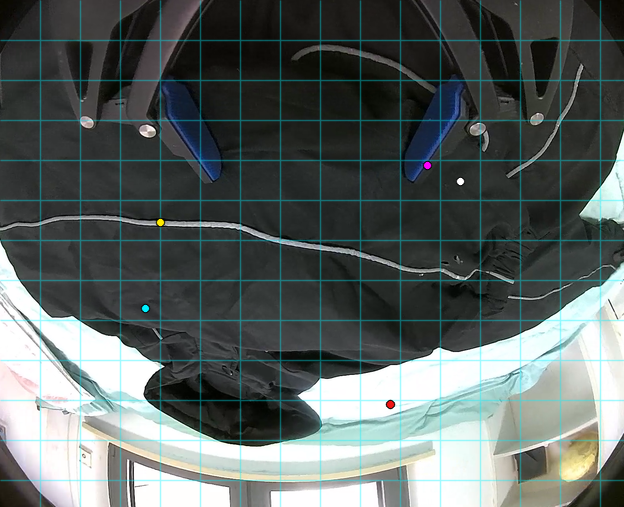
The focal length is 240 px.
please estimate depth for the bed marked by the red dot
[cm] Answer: 49.6 cm
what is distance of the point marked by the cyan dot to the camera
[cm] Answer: 14.0 cm
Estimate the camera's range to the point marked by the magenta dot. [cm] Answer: 8.1 cm
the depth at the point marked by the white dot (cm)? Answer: 9.5 cm
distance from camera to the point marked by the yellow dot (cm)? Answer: 10.5 cm
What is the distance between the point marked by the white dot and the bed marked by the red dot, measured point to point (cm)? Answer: 58.3 cm
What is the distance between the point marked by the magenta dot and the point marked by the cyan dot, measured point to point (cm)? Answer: 18.5 cm
